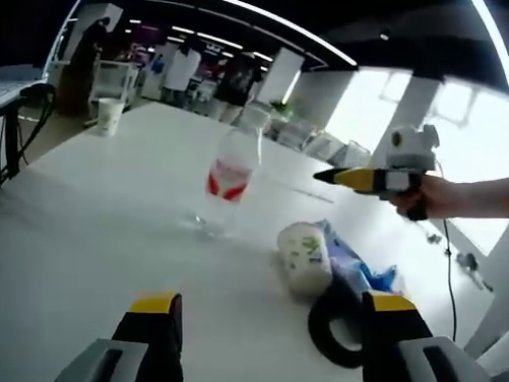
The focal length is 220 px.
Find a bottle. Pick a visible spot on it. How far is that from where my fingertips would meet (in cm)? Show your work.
Where the fingertips would meet: at (260, 287), depth ≈ 12.4 cm
Bottle: at (237, 162), depth ≈ 24.2 cm
Forward = object depth − fingertip depth = 24.2 − 12.4 = 11.8 cm
Right of the fingertips ≈ -2.9 cm
Down from the fingertips ≈ -9.9 cm
Total distance = √(forward² + right² + down²) = √(11.8² + (-2.9)² + (-9.9)²) = 15.7 cm
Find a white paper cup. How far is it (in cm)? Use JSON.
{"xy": [110, 107], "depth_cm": 36.1}
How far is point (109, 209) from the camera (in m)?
0.235
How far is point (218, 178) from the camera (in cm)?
24.9
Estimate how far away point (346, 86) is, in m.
3.912
